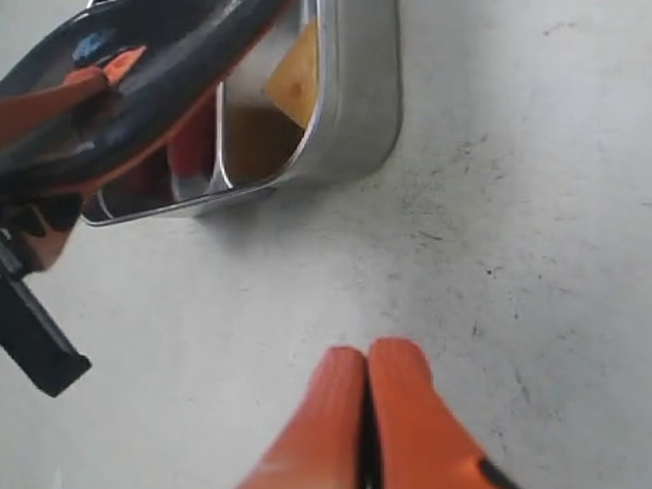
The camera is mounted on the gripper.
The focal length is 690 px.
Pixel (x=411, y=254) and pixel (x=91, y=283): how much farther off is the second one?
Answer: Approx. 9 inches.
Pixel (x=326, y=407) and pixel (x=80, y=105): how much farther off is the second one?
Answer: Approx. 6 inches.
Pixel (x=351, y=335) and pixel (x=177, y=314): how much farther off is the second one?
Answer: Approx. 4 inches.
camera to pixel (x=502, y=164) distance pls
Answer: Approx. 11 inches.
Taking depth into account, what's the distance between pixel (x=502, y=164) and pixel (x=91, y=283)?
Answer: Approx. 14 inches.
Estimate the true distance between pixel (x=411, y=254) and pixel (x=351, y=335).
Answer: Approx. 2 inches.
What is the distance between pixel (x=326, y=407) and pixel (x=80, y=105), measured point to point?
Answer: Approx. 7 inches.
